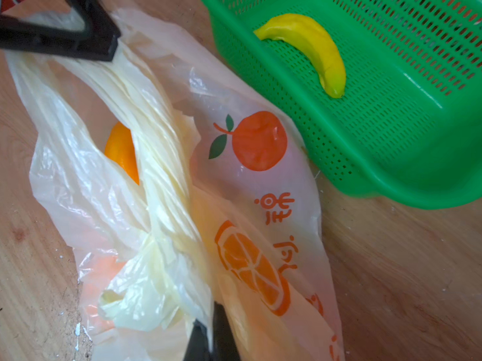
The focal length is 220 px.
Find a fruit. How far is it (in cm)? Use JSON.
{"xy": [296, 29], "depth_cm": 31.2}
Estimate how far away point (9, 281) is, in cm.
24.1
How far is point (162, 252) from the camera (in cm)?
9.3
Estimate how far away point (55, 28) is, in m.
0.092
